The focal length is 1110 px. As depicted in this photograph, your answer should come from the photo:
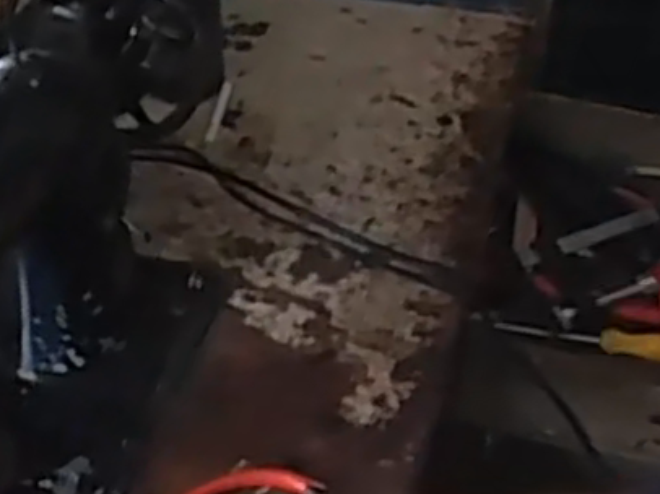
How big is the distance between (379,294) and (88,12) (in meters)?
0.26

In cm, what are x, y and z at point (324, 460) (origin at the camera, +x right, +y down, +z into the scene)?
(-0.3, 11.9, 61.9)

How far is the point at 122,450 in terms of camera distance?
62.2 centimetres

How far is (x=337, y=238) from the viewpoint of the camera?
74.9 centimetres

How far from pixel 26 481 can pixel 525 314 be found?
1.377 feet

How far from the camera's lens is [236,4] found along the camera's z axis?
1004 mm

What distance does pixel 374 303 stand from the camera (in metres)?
0.71

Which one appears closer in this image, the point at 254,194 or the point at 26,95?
the point at 26,95

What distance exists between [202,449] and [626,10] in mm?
1295

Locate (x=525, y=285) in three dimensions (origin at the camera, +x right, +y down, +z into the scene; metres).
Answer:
(0.152, 0.030, 0.876)

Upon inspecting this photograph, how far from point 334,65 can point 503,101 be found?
0.472ft

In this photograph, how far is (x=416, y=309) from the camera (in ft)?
2.33

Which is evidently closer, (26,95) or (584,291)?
(26,95)

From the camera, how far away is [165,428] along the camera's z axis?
0.63 m

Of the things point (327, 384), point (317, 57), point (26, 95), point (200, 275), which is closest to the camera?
point (26, 95)

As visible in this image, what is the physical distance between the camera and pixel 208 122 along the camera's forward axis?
861mm

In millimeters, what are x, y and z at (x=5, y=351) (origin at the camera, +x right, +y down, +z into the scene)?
(-197, 64, 664)

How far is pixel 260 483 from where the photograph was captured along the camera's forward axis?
0.60m

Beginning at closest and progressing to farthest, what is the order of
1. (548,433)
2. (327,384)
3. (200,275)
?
(327,384) < (200,275) < (548,433)

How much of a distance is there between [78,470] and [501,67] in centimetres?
51.3

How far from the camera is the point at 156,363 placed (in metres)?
0.67

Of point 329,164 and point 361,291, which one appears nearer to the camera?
point 361,291

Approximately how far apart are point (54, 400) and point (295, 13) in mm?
483
